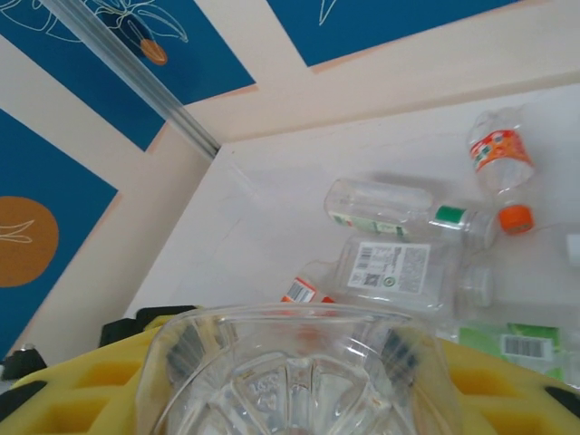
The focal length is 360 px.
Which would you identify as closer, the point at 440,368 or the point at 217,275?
the point at 440,368

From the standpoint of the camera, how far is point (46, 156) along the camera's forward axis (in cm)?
66.3

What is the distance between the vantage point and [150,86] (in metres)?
0.793

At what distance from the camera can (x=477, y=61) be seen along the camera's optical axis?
47.7cm

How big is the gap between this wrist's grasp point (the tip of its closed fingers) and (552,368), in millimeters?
273

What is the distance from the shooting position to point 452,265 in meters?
0.358

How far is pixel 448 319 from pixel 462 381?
0.308m

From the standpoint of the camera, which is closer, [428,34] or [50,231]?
[428,34]

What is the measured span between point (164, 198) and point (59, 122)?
0.264 meters

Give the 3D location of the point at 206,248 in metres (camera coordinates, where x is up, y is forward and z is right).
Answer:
(-0.061, 0.692, -0.159)

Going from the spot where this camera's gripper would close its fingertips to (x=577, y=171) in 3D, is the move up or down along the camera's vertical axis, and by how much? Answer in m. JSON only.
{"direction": "up", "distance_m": 0.084}

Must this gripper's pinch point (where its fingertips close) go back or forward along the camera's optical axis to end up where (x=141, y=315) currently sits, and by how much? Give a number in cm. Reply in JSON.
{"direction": "forward", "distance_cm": 13.1}

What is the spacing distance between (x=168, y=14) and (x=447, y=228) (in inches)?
22.86

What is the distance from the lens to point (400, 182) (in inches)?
20.42

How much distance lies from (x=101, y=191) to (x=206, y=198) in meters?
0.216

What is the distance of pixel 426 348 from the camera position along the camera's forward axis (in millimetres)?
79

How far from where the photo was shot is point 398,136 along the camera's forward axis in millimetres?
573

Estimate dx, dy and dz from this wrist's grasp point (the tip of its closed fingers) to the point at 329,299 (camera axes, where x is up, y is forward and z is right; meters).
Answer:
(-0.065, 0.336, 0.048)

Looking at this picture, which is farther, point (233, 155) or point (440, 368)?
point (233, 155)

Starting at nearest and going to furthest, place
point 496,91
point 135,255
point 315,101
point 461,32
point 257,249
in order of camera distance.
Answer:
point 461,32, point 496,91, point 257,249, point 315,101, point 135,255

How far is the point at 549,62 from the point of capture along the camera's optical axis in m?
0.447

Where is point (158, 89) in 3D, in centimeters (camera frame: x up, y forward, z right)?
(29.0, 80.1, -29.4)

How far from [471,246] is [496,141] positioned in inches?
4.87

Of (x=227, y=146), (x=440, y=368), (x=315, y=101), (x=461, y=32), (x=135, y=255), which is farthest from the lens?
(x=227, y=146)

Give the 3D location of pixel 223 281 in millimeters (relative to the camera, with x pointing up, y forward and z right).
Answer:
(-110, 612, -111)

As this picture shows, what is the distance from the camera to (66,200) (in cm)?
69.1

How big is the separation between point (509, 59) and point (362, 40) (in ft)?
0.650
